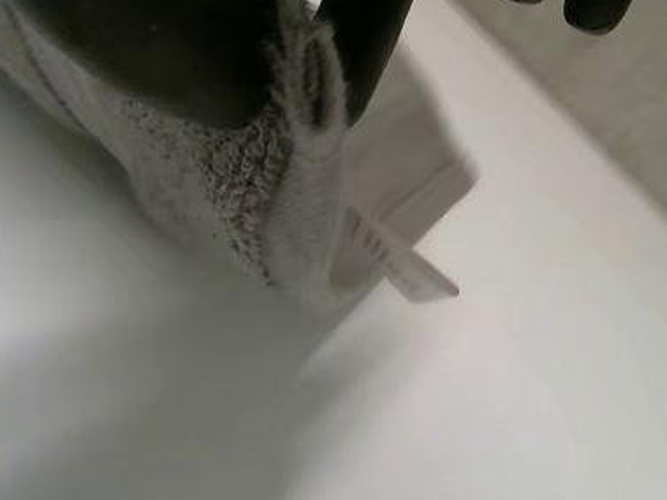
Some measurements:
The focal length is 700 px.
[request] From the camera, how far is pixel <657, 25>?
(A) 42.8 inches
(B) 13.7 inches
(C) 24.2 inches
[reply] C
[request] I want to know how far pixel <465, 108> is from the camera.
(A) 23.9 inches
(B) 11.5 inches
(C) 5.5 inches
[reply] A
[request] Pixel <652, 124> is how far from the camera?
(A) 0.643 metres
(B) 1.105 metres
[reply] A
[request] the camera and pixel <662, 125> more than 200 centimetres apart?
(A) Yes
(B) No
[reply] B
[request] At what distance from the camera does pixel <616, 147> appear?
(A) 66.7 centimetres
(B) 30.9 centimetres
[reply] A
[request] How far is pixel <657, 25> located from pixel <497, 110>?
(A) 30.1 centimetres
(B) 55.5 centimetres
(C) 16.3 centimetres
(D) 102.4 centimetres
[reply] C
